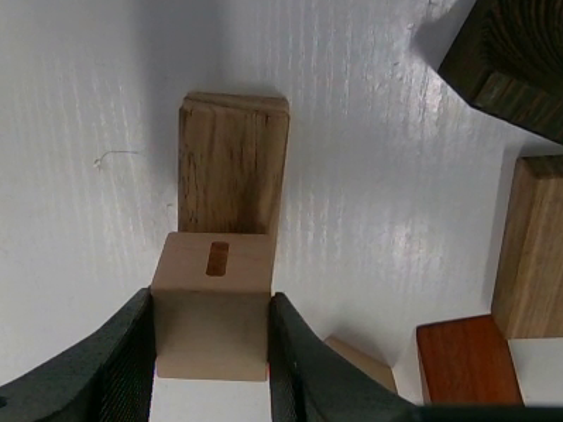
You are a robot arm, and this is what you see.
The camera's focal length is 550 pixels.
### Reading the image from left to right, which do you come to first, the reddish-brown block at <469, 360> or the tan bar?
The tan bar.

### A robot computes the horizontal offset from the tan bar to the dark brown arch in image pixels, with x increasing rightward. Is that offset negative or positive?
Positive.

### If this photo were printed on thin paper and held up to a light, would the reddish-brown block at <469, 360> look to the right or left of the light tan cube at <213, 304> when seen from the front?
Right.

### Does moving the light tan cube at <213, 304> a short way to the left in the image take it farther from the dark brown arch?
Yes.

### If a grayscale depth render shows close things white and distant things black, which would be blacker, the dark brown arch or the reddish-brown block at <469, 360>?
The reddish-brown block.

### If someone denied that the dark brown arch is nearer the camera than the reddish-brown block at <469, 360>, would they be right or wrong?
Wrong.

